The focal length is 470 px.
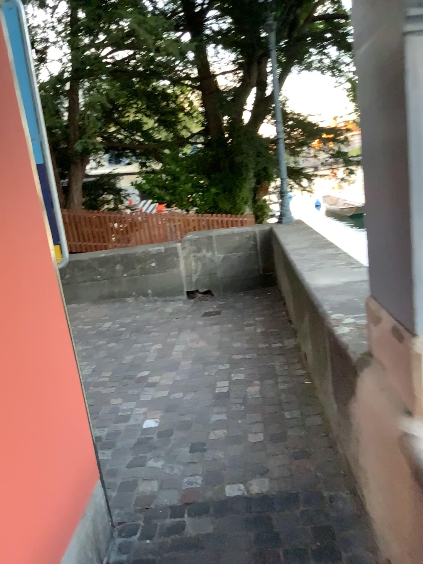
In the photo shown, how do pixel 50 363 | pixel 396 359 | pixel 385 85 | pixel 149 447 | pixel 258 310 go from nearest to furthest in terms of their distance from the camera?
pixel 385 85, pixel 396 359, pixel 50 363, pixel 149 447, pixel 258 310

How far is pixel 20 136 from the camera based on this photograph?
144 centimetres

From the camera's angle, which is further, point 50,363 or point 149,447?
point 149,447

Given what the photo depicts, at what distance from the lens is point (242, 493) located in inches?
80.9

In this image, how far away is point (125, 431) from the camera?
8.88ft

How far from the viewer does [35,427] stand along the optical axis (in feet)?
4.39

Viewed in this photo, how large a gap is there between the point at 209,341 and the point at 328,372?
1.82 metres

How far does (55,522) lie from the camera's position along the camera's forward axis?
1404mm

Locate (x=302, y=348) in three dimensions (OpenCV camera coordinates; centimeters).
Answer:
(69, 55, 354)

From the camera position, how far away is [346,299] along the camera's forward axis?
235 centimetres

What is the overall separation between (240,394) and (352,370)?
4.49ft

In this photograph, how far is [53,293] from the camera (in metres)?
1.59

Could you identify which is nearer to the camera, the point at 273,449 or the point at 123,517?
the point at 123,517

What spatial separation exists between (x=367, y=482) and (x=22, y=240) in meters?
1.46

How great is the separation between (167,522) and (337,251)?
242 centimetres

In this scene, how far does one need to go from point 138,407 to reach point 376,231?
83.0 inches

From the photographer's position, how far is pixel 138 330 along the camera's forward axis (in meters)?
4.75

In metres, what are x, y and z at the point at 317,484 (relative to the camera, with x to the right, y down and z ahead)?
(0.46, 0.91, 2.03)

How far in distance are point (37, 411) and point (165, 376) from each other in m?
2.15

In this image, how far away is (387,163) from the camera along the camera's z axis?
49.2 inches

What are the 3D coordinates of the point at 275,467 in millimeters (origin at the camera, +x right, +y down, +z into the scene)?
(306, 902, 2209)

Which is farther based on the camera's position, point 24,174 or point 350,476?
point 350,476

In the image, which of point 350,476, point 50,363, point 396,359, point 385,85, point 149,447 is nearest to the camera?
point 385,85
